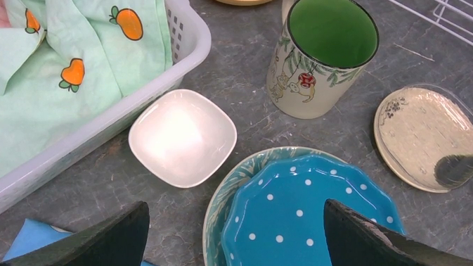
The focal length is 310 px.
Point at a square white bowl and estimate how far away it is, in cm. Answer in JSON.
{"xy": [183, 130], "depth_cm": 35.3}
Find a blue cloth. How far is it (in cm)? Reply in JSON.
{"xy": [38, 235], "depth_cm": 30.7}
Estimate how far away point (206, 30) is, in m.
0.303
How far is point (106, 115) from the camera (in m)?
0.270
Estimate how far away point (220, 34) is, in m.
0.432
